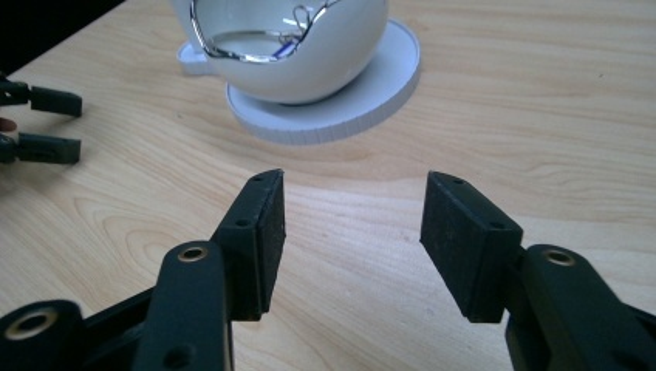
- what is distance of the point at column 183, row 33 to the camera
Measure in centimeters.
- 41.8 cm
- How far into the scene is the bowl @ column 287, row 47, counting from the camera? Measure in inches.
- 7.8 in
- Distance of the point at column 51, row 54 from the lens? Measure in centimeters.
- 46.3 cm
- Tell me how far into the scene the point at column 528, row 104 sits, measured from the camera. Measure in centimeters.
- 23.0 cm
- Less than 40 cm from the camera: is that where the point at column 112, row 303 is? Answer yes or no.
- yes
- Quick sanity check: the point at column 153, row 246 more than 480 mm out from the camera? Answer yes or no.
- no
